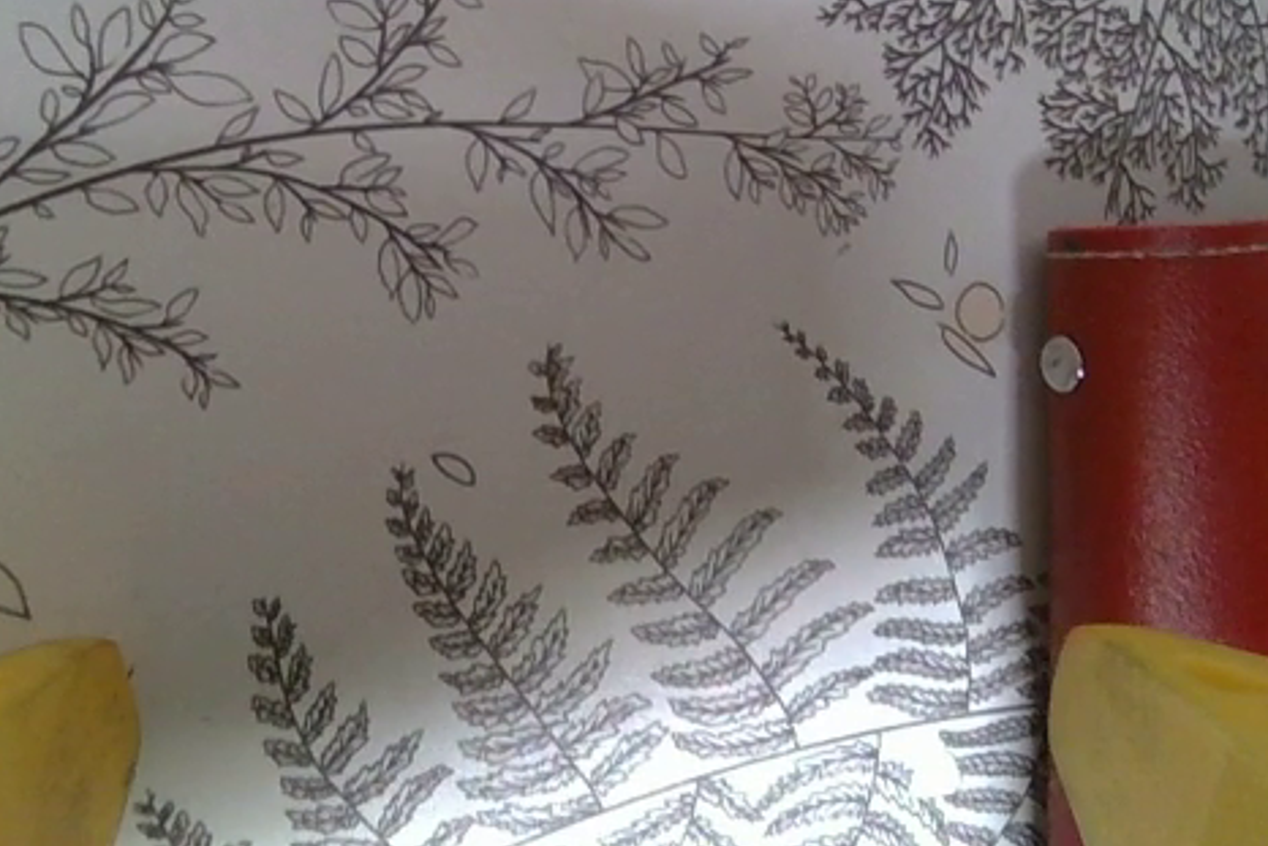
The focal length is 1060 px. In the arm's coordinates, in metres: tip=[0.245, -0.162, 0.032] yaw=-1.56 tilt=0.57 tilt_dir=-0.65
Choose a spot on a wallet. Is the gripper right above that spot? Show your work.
Wallet: pixel (1236, 371)
Spot straight below the gripper: (522, 615)
Error right in the picture ≈ 0.077 m
Error up in the picture ≈ 0.024 m
Picture right, in the arm's axes = (cos(yaw), sin(yaw)) = (cos(-1.56), sin(-1.56)) = (0.011, -1.000)
Picture up, in the arm's axes = (-sin(yaw), cos(yaw)) = (1.000, 0.011)
Move = error right · picture right + error up · picture up = 0.077 · (0.011, -1.000) + 0.024 · (1.000, 0.011) = (0.025, -0.077) m
Target = tip + move = (0.245, -0.162) + (0.025, -0.077) = (0.270, -0.239) m
Length of the move = √(0.025² + (-0.077)²) = 0.081 m
Lined up (within 0.02 m)? 0.081 ≥ 0.02, so no
